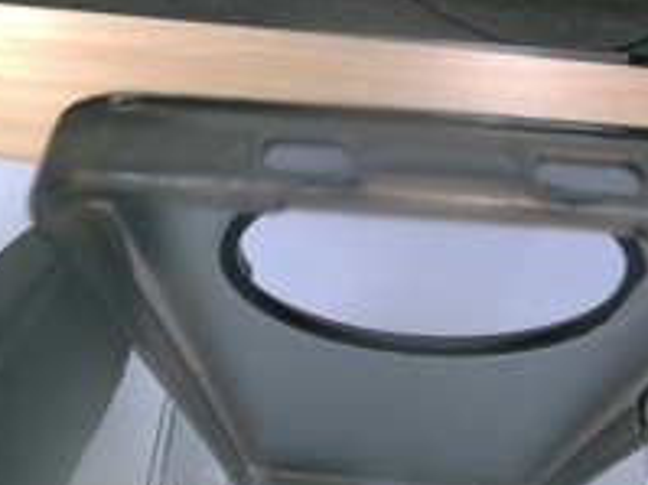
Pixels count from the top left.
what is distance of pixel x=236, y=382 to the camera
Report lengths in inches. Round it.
4
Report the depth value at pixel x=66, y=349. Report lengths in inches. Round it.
3
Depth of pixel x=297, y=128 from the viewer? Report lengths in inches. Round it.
2
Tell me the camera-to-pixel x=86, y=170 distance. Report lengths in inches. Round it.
2
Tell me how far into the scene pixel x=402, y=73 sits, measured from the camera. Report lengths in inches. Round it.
12
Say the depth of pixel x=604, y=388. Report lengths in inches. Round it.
4
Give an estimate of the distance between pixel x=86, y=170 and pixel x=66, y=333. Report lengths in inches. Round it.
1
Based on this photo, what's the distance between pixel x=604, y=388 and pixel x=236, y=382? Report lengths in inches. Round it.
2
